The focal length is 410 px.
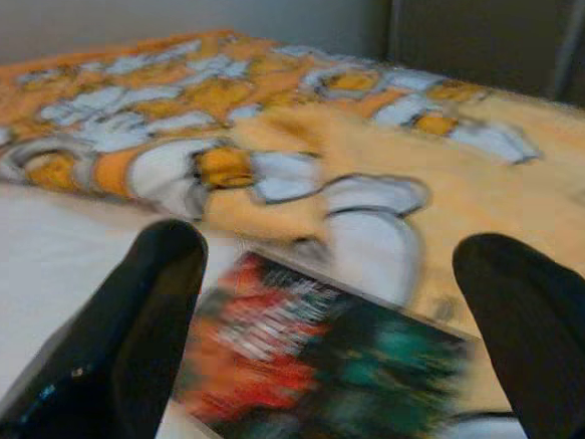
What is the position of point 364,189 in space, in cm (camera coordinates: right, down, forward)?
(6.6, -2.7, 37.4)

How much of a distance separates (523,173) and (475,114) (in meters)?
0.17

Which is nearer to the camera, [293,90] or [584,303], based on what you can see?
[584,303]

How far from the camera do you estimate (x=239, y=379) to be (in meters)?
0.27

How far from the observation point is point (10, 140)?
520 millimetres

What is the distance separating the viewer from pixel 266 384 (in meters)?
0.27

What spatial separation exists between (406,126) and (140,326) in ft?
1.84

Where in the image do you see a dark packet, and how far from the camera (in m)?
(328,366), 0.271 m

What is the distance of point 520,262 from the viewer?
0.08m

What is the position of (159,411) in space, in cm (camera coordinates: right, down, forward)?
(-2.5, 3.6, 7.8)

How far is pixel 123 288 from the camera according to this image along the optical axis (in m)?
0.07

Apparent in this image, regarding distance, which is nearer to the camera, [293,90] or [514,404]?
[514,404]

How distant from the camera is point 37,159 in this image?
50.0cm

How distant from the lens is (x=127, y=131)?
2.103 ft

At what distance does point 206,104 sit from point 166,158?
30.4 centimetres

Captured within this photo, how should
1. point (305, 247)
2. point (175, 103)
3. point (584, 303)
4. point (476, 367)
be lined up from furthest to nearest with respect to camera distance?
1. point (175, 103)
2. point (305, 247)
3. point (476, 367)
4. point (584, 303)

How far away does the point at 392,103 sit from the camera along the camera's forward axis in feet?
2.14

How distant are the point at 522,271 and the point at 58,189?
53.6cm
